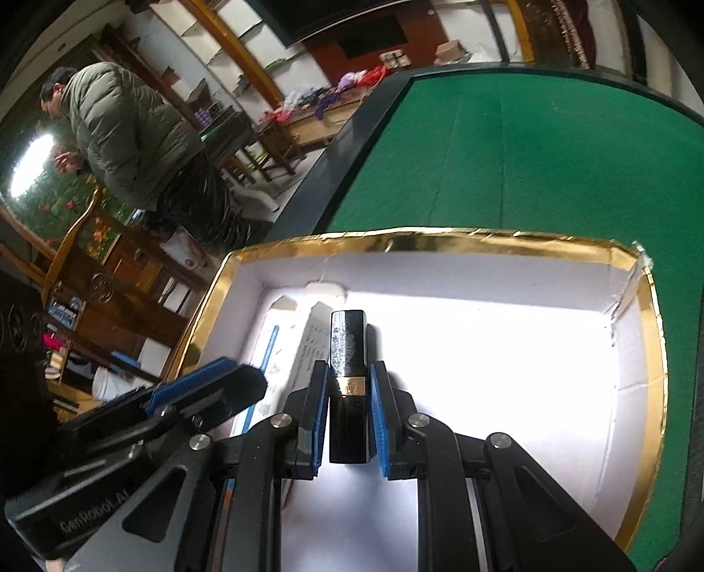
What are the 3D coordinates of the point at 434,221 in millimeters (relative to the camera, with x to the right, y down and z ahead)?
(55, -50, 163)

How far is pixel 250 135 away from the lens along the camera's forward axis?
1309 mm

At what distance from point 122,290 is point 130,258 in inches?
59.64

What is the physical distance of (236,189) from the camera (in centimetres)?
152.9

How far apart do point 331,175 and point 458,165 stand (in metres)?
0.118

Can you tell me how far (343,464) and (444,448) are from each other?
0.067m

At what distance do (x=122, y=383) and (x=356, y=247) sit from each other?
100.49 inches

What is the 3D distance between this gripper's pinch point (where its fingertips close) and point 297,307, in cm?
5.0

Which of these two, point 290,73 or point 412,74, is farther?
point 290,73

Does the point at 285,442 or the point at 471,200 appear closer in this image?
the point at 285,442

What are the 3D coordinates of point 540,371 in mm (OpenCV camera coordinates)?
(84, 31, 95)

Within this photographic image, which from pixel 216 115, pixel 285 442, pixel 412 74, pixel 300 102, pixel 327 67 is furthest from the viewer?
pixel 216 115

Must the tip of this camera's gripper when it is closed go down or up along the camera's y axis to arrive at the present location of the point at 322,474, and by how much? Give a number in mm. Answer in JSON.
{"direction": "down", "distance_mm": 51}

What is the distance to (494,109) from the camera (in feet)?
0.633

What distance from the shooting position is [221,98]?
199.0cm

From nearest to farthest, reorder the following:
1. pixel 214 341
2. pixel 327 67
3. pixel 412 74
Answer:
pixel 214 341
pixel 412 74
pixel 327 67

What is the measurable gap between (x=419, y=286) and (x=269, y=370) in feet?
0.289

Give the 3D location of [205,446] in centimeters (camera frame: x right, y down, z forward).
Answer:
(-4.2, 4.3, 6.4)

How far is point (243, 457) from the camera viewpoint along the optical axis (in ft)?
0.206

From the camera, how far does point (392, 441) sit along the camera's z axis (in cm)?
7.4

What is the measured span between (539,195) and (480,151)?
6.6 cm

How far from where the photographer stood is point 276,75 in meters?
1.711

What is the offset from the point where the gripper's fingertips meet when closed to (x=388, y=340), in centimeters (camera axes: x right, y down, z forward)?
(1.9, -1.6, 0.7)

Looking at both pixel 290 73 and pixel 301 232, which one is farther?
pixel 290 73

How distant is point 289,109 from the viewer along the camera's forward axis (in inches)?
70.66

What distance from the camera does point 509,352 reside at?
10.6 cm

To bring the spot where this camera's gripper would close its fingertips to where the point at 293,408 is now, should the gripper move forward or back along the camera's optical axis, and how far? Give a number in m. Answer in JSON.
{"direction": "back", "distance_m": 0.040}
